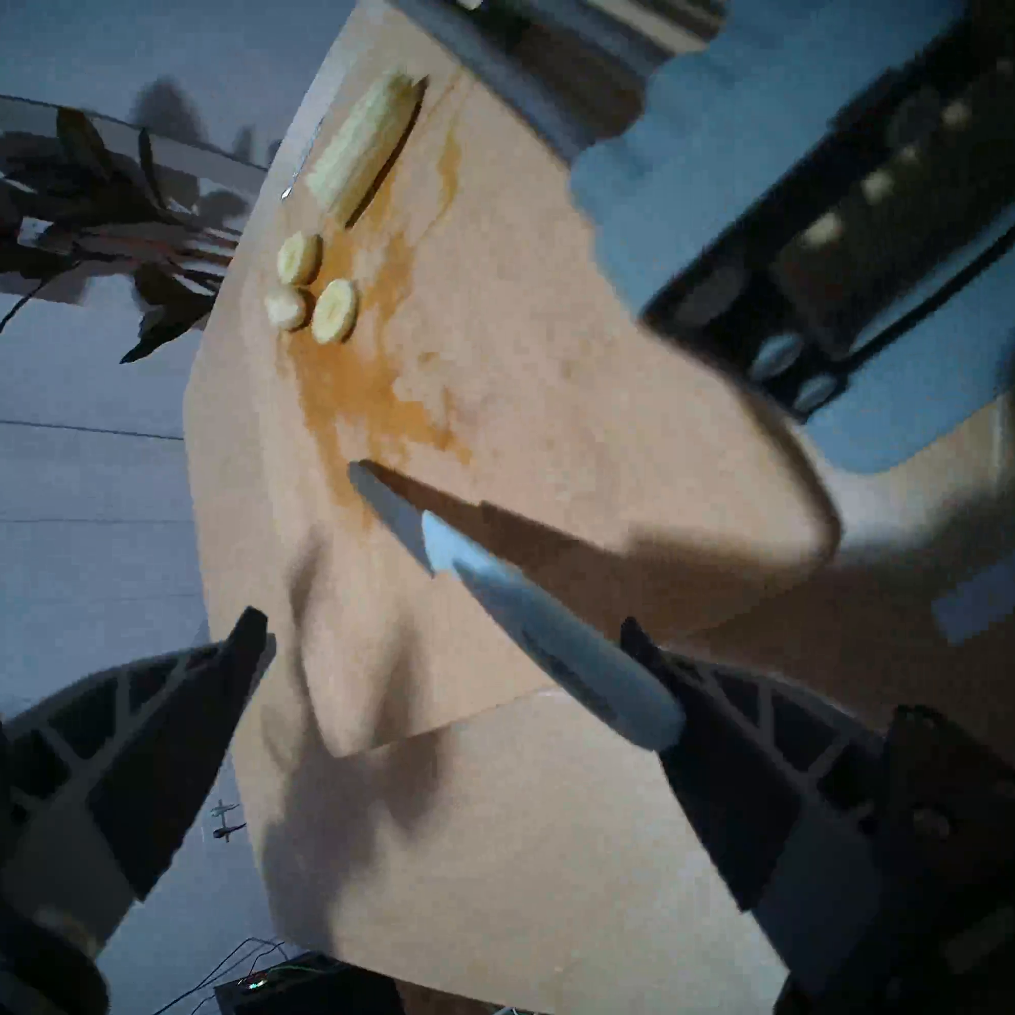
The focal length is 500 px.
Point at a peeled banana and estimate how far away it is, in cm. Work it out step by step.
Position in the image: (354, 156)
Edges: (322, 208), (407, 74)
Size in pixels = sqrt((407 - 322)^2 + (208 - 74)^2) = 159 px
True size ≈ 7.4 cm
Depth = focal length * true size / size in pixels = 500 * 7.4 / 159 = 23.3 cm
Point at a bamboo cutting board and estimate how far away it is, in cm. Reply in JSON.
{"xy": [495, 375], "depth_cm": 17.4}
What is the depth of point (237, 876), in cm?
169.1
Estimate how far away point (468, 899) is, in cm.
20.1
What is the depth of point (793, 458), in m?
0.116
